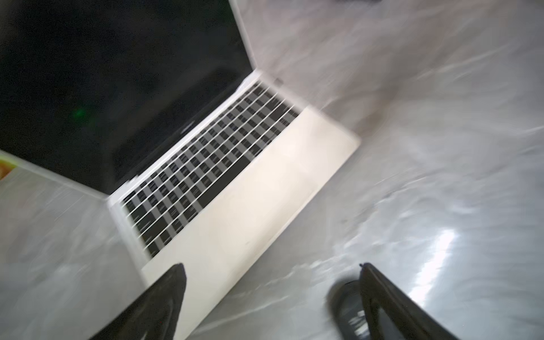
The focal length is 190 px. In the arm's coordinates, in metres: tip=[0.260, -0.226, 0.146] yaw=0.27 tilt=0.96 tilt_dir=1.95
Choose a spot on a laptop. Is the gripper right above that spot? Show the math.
Laptop: at (144, 112)
Spot straight below the gripper: (289, 275)
Offset right in the picture ≈ -0.182 m
Offset up in the picture ≈ 0.183 m
Picture right, in the arm's axes = (cos(yaw), sin(yaw)) = (cos(0.27), sin(0.27)) = (0.964, 0.267)
Picture up, in the arm's axes = (-sin(yaw), cos(yaw)) = (-0.267, 0.964)
Move = offset right × picture right + offset up × picture up = -0.182 × (0.964, 0.267) + 0.183 × (-0.267, 0.964) = (-0.224, 0.128) m
Target = tip + move = (0.260, -0.226) + (-0.224, 0.128) = (0.036, -0.098) m
Distance to move = √((-0.224)² + 0.128²) = 0.258 m
Lined up (within 0.02 m)? 0.258 ≥ 0.02, so no
